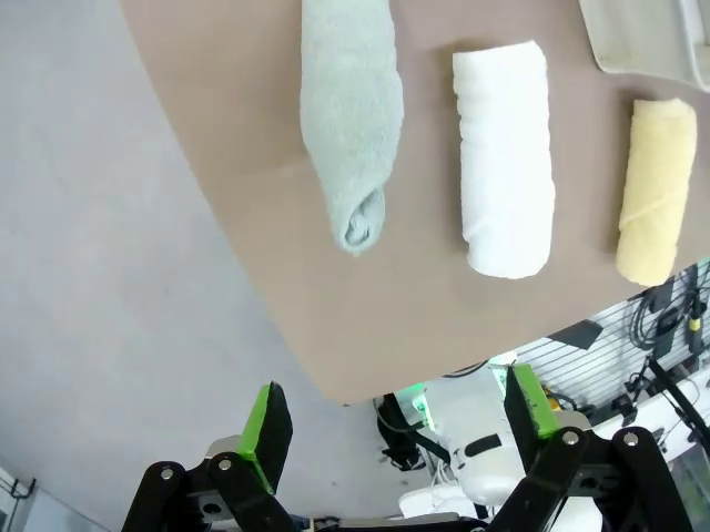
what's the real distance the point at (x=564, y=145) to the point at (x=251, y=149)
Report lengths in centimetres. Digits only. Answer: 35.0
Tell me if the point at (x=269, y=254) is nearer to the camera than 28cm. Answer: No.
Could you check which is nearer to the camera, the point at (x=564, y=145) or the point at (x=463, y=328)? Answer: point at (x=564, y=145)
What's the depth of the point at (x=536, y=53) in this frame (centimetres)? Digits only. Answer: 29.2
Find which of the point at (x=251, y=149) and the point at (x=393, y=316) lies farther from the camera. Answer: point at (x=393, y=316)
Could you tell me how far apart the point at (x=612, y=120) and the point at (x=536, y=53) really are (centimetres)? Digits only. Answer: 20.4
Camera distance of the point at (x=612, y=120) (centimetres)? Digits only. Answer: 40.5
